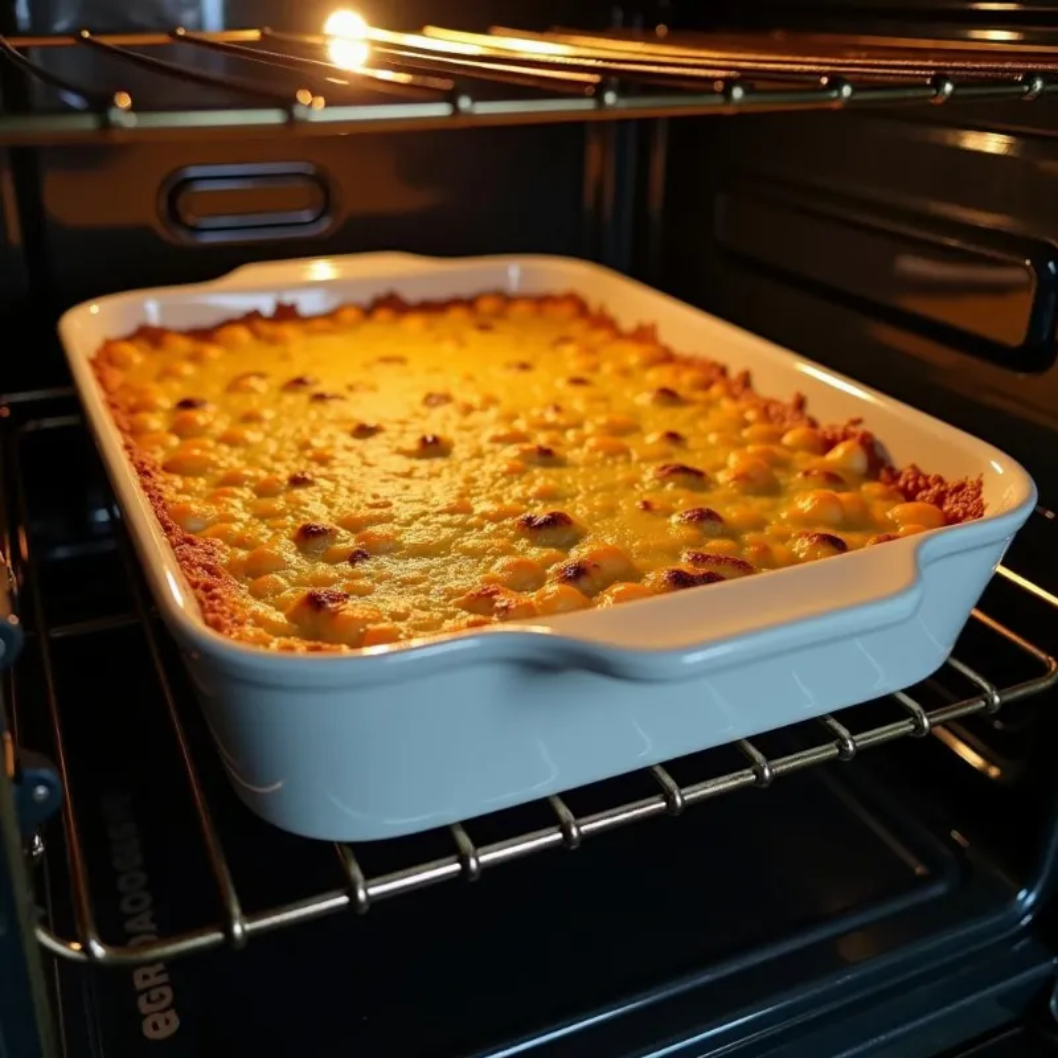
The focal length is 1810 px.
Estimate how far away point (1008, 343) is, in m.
0.587
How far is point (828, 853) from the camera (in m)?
0.615
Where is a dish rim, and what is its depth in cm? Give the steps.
Position in the image: (541, 630)
Edge pixels: (98, 445), (1011, 530)
Apparent size = sqrt((1011 - 98)**2 + (530 - 445)**2) = 917 px
Actual size ~ 24.9 cm
Depth = focal length * actual size / apparent size = 1810 * 24.9 / 917 = 49.1 cm
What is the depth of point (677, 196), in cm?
76.0
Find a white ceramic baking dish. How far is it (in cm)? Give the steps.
Position in the image: (562, 664)
Edge pixels: (159, 605), (979, 591)
Apparent size = sqrt((979 - 159)**2 + (605 - 591)**2) = 820 px
Actual size ~ 22.3 cm
Depth = focal length * actual size / apparent size = 1810 * 22.3 / 820 = 49.2 cm
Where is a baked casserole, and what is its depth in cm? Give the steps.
Position in the image: (478, 466)
Edge pixels: (127, 446), (980, 486)
Apparent size = sqrt((980 - 127)**2 + (486 - 446)**2) = 854 px
Actual size ~ 29.1 cm
Depth = focal length * actual size / apparent size = 1810 * 29.1 / 854 = 61.7 cm
